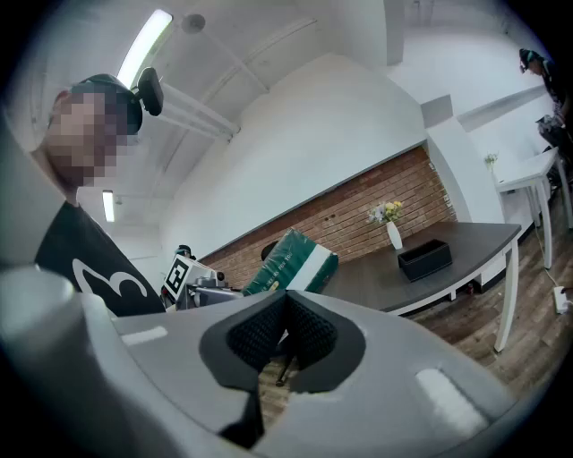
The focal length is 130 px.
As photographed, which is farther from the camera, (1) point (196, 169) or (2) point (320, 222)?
(1) point (196, 169)

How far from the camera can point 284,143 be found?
4.056 feet

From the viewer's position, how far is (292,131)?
118.9 centimetres

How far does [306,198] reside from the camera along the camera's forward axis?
3.840 feet

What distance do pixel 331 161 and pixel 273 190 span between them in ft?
2.00

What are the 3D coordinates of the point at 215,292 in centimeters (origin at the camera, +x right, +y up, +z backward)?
(-10.0, -9.0, -16.3)

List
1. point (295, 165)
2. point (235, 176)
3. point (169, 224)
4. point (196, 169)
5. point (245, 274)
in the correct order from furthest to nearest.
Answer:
point (169, 224)
point (196, 169)
point (245, 274)
point (235, 176)
point (295, 165)

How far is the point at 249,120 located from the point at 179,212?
2217 mm

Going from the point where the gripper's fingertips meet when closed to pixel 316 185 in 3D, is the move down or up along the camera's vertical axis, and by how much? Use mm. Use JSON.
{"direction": "up", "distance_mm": 407}

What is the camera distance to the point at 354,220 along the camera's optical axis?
1.12 m

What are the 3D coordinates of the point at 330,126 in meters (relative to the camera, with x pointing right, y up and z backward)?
(0.384, 0.901, -1.023)

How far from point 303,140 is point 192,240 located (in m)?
2.34

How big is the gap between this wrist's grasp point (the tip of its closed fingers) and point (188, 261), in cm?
17.1

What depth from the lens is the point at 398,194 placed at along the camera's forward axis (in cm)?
93.1

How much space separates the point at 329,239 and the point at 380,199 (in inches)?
22.38

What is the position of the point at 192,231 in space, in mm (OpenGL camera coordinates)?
(-1689, -79, -2094)

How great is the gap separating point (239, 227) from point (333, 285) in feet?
3.94

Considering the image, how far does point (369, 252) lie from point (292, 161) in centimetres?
108.6

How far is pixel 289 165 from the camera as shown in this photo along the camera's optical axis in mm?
1224

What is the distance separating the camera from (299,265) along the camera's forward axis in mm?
134

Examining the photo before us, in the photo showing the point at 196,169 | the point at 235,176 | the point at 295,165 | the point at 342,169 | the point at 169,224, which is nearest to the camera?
the point at 342,169

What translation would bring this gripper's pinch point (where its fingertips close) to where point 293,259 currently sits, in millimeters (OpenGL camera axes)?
(12, 18, -34)

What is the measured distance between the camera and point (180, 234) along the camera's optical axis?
2351 millimetres

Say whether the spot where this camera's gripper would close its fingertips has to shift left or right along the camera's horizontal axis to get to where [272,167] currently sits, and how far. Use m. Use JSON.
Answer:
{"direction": "left", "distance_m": 0.149}

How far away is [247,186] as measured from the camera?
1.46m

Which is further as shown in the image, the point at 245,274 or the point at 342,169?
the point at 245,274

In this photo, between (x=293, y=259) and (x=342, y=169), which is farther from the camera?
(x=342, y=169)
